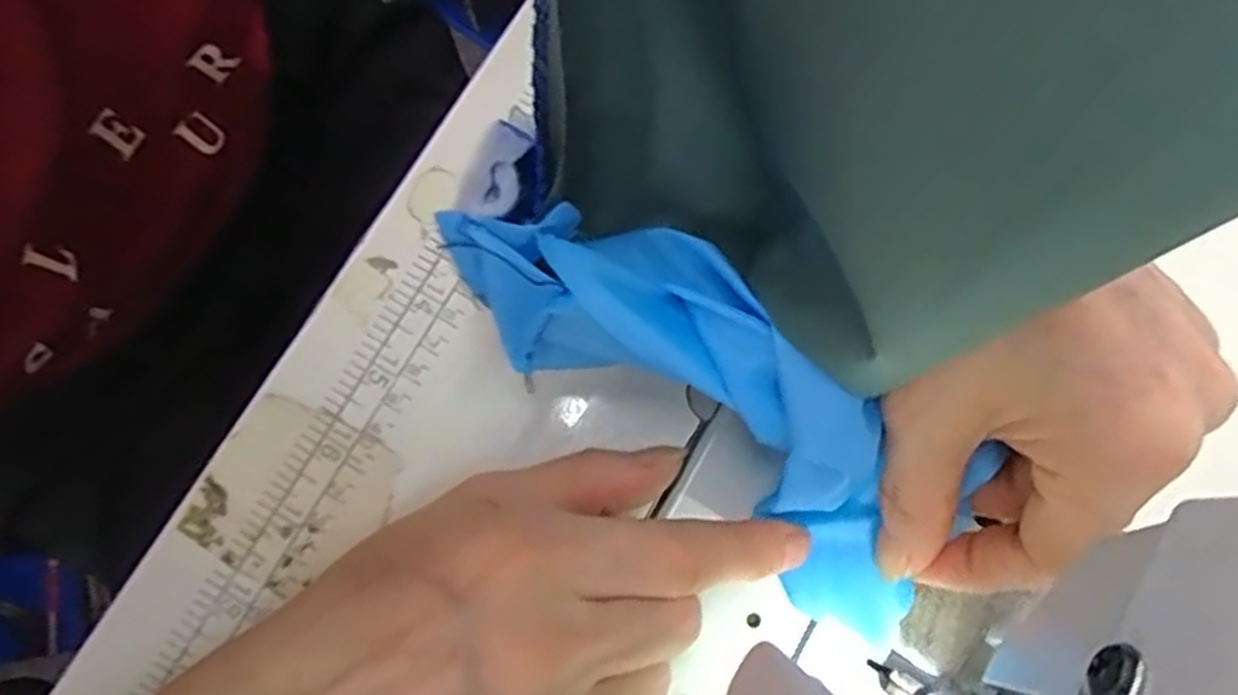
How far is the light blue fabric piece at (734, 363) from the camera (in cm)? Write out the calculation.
Edges: (435, 214), (905, 614)
True size ≈ 15.1 cm
Apparent size = √((905 - 435)² + (614 - 214)²) = 617 px
Focal length ≈ 820 px
Distance from the camera = focal length · true size / apparent size = 820 · 15.1 / 617 = 20.1 cm
